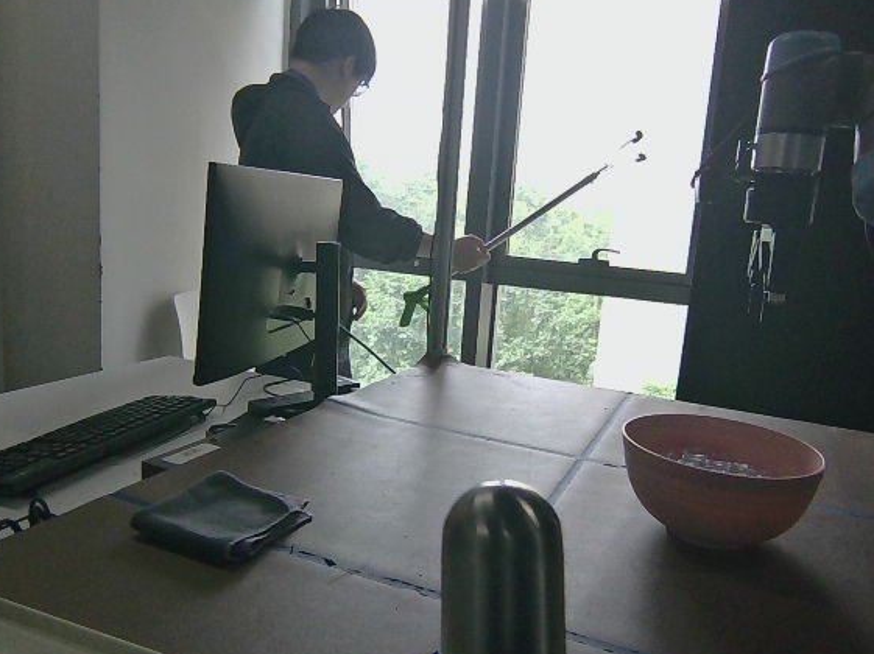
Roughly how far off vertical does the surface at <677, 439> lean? 25°
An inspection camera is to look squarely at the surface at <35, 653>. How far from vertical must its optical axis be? 0°
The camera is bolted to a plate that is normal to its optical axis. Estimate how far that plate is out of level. 80°
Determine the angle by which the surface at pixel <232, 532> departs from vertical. 87°
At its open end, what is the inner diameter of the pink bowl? 20 centimetres
